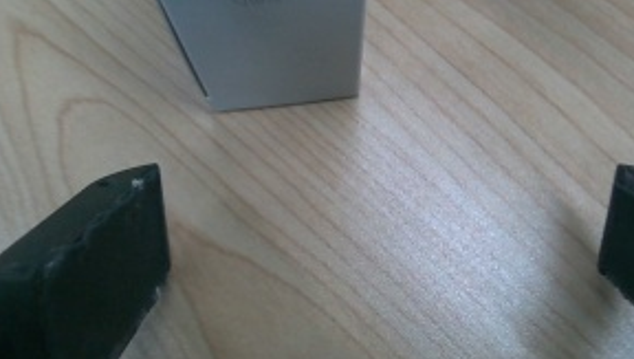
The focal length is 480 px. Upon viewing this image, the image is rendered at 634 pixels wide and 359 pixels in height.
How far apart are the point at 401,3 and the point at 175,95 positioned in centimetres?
6.4

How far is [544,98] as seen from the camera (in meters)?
0.113

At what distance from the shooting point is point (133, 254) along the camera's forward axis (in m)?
0.076

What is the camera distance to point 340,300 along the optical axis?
101 millimetres

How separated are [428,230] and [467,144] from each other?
23 millimetres

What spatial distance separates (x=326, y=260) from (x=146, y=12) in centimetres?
8.3

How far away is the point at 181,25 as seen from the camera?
0.282ft

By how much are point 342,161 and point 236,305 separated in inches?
1.53

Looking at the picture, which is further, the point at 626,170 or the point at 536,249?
the point at 536,249

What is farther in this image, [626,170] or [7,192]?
[7,192]

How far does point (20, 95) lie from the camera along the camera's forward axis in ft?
0.401

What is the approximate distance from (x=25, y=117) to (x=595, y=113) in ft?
0.456

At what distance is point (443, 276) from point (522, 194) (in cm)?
2.6

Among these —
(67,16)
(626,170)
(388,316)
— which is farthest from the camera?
(67,16)

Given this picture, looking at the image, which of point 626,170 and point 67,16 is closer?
point 626,170

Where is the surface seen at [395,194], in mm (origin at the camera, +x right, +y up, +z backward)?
(18, -3, -108)

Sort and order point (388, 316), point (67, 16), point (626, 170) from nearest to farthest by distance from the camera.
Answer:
point (626, 170), point (388, 316), point (67, 16)

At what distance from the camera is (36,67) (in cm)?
12.5

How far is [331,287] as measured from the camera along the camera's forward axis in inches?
4.01

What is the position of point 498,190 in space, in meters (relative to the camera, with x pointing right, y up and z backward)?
(0.041, -0.002, -0.107)

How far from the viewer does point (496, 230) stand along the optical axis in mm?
104

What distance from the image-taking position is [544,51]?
4.63 inches

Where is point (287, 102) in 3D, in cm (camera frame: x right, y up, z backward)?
(-0.7, 1.9, -11.6)
